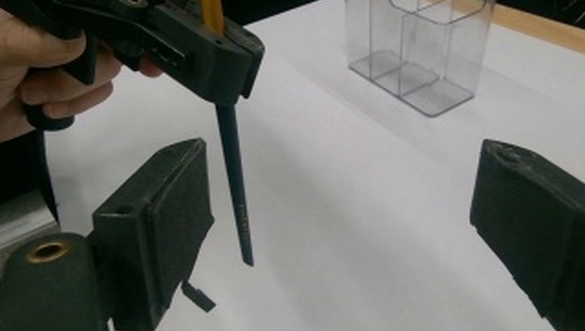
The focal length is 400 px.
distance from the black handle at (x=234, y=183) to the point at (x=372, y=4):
241 millimeters
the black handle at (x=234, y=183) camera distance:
178 millimeters
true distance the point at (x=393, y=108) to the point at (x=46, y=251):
327 millimeters
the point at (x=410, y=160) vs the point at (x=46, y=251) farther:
the point at (x=410, y=160)
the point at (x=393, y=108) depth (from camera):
358 millimeters
